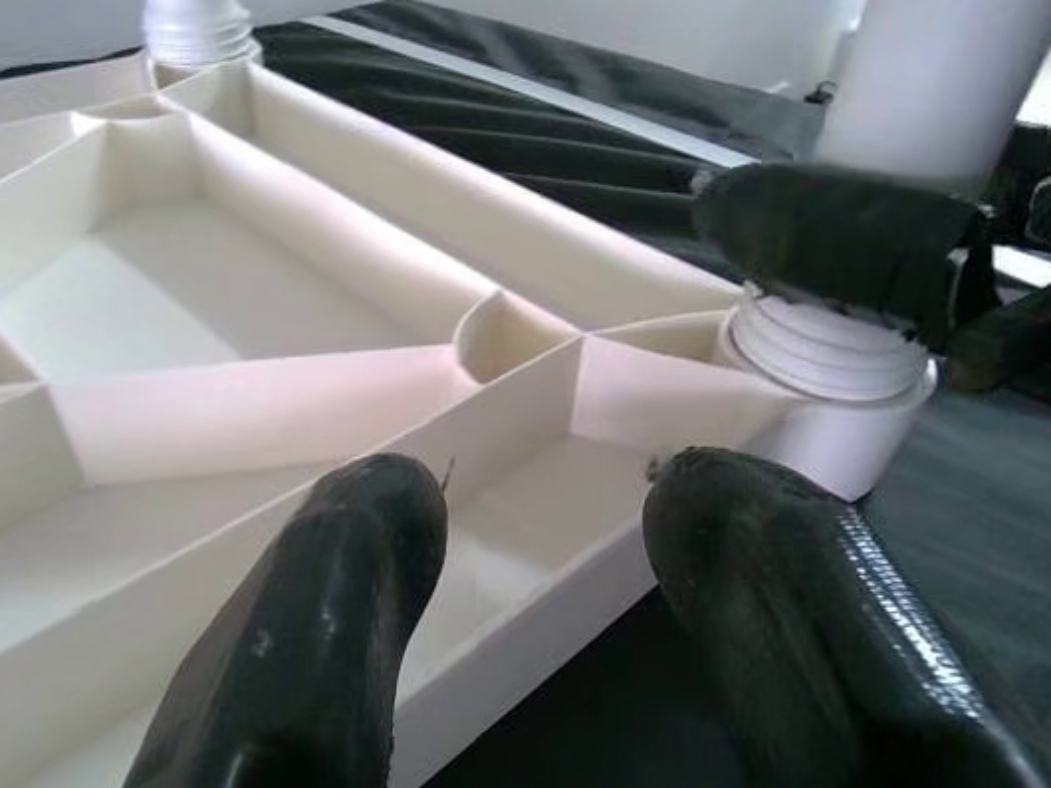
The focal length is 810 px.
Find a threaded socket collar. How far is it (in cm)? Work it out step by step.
Position in the image: (821, 354)
Opposite edges: (730, 324), (914, 382)
Apparent size = sqrt((914 - 730)^2 + (382 - 324)^2) = 193 px
True size: about 4.4 cm
Distance from the camera = focal length * true size / apparent size = 810 * 4.4 / 193 = 18.5 cm
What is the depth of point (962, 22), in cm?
14.1
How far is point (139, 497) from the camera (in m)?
0.195
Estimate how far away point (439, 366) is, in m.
0.201
